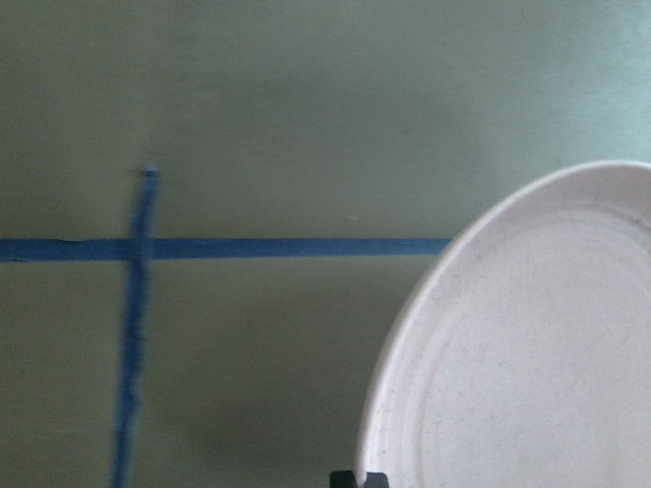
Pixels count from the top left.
(1) Would the surface at (195, 187) be more than 10 centimetres from the camera in this shot?
A) Yes
B) No
Solution: A
(2) Would the surface at (408, 256) be more than 10 centimetres from the camera in this shot?
A) No
B) Yes
Solution: B
(3) Would the surface at (285, 125) be more than 10 centimetres from the camera in this shot?
A) No
B) Yes
Solution: B
(4) Would the surface at (391, 465) be more than 8 centimetres from the camera in this shot?
A) No
B) Yes
Solution: B
